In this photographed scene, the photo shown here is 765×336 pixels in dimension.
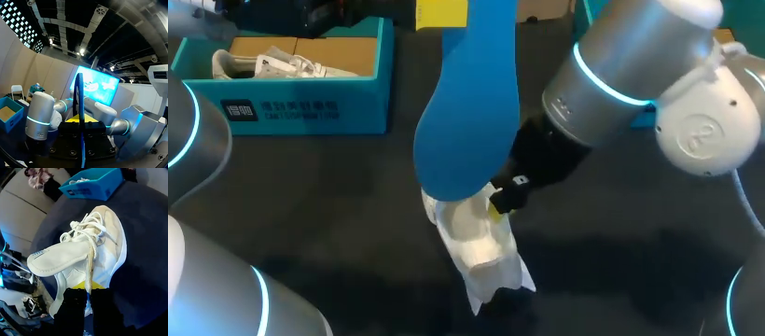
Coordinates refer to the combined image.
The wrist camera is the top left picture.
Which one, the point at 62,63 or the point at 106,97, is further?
the point at 62,63

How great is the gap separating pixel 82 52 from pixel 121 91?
19.011ft

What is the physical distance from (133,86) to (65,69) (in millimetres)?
2646

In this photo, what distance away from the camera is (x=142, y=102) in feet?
6.014

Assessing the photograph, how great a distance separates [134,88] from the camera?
2.413 meters

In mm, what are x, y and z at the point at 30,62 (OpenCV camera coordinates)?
(-2049, -827, 2205)

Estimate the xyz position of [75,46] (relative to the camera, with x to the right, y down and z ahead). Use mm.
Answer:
(-757, -3570, 6281)

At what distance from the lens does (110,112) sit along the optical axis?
0.337 metres

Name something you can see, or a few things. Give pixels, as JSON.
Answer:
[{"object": "insole", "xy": [79, 101]}]

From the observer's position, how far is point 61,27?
424.4 cm

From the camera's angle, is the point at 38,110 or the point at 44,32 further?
the point at 44,32

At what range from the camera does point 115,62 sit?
6.340 metres

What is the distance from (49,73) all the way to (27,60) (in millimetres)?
1080

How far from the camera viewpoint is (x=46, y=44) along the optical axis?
6939mm

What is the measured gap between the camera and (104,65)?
24.568 feet

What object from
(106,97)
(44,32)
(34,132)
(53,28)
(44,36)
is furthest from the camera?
(44,36)

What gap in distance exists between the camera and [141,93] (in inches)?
79.11

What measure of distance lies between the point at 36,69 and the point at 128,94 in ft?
11.205
